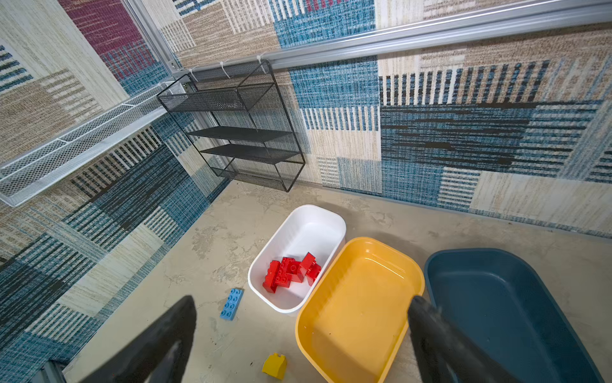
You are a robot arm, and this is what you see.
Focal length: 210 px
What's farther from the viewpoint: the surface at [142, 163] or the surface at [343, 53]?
Comparing how far the surface at [142, 163] and the surface at [343, 53] are from the camera, the farther is the surface at [142, 163].
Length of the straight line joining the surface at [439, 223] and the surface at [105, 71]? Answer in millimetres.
From the surface at [439, 223] to the surface at [105, 71] it is 933 mm.
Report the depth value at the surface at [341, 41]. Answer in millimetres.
The surface at [341, 41] is at a depth of 393 mm.
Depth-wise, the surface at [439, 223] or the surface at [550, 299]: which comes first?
Measured from the camera, the closer of the surface at [439, 223] and the surface at [550, 299] is the surface at [550, 299].
